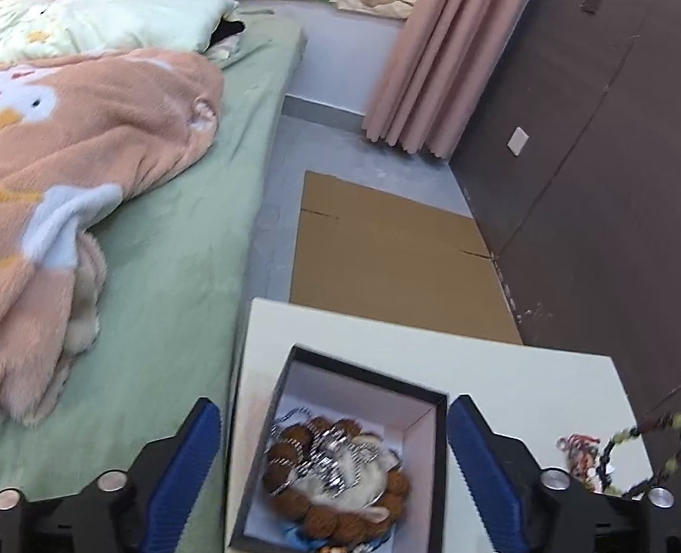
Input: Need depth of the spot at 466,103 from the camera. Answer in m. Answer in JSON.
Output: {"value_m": 1.515}
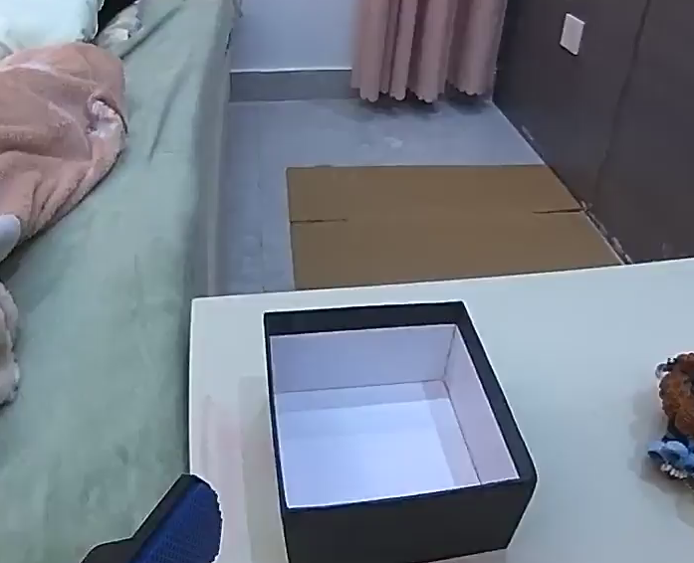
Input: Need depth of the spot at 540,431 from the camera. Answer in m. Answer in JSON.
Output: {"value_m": 0.325}
